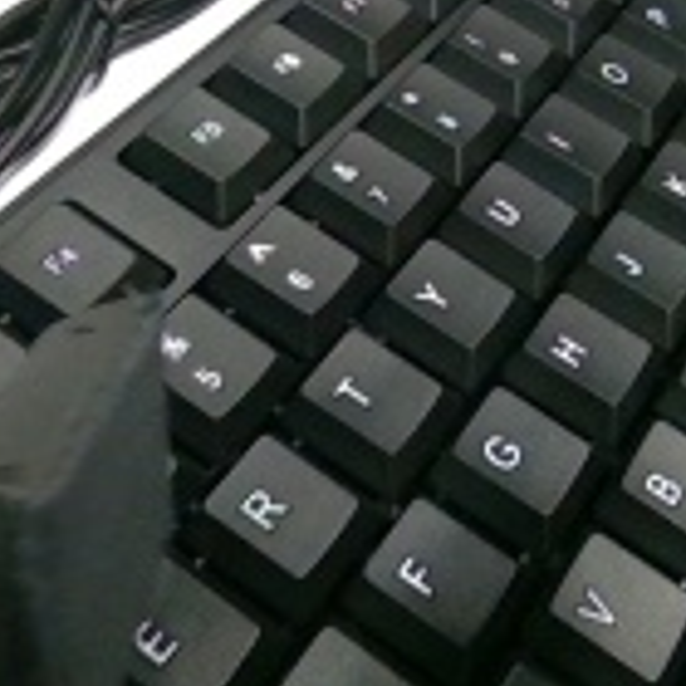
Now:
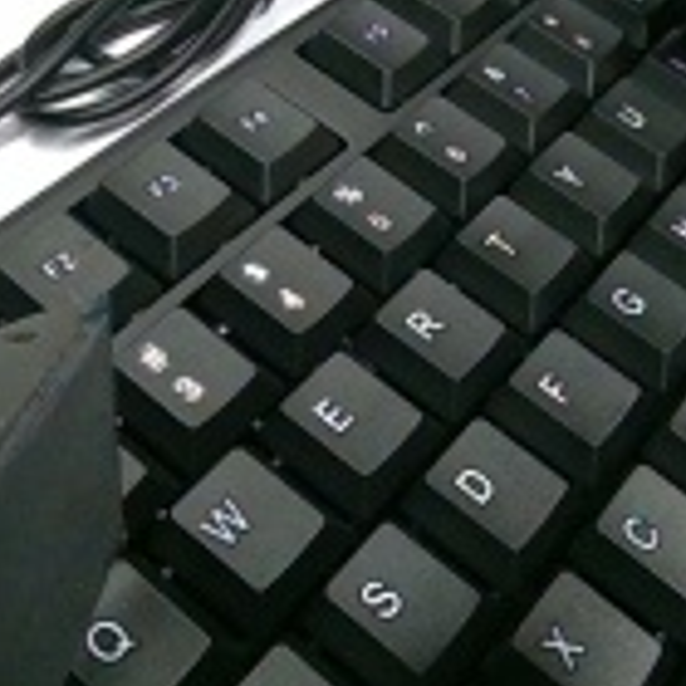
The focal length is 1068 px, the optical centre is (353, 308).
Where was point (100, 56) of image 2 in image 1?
out of view
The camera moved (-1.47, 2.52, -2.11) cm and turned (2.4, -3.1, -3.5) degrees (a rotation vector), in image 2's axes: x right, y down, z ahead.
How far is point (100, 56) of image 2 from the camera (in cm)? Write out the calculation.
Match in image 1: out of view, so can't triangulate
Depth by eye ≈ 18.6 cm
